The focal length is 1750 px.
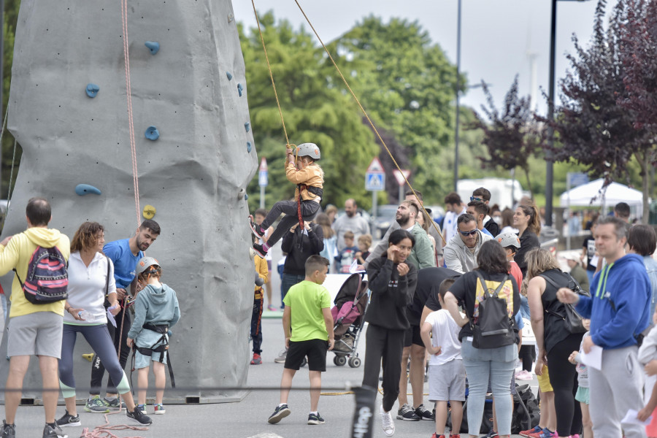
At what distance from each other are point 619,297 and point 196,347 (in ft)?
21.9

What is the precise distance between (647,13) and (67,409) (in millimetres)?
19286

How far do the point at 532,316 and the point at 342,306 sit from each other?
759 cm

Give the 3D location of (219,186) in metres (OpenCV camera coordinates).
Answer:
(-1.11, -0.33, 17.77)

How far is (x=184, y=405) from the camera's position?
10359 mm

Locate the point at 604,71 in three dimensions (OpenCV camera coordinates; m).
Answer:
(5.38, -2.88, 34.03)

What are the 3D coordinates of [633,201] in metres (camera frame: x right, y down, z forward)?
(10.49, -0.59, 60.22)

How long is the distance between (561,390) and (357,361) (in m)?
8.46

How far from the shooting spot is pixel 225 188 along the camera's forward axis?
17.8 metres

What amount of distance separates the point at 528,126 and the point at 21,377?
42869mm

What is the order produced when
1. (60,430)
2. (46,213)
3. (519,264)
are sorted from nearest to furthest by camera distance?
(60,430) → (46,213) → (519,264)

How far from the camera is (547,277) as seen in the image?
14461 mm

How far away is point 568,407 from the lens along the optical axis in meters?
14.1

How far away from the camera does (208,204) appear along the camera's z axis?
17.6 metres

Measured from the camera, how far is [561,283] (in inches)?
566

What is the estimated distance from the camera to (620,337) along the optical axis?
36.9 feet

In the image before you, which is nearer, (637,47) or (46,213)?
(46,213)

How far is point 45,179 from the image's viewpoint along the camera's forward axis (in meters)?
17.1

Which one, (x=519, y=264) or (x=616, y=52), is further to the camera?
(x=616, y=52)

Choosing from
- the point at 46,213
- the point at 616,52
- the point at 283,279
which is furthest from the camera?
the point at 616,52

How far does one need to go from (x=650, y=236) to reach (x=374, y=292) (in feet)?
9.15

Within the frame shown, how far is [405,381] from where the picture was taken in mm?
17078
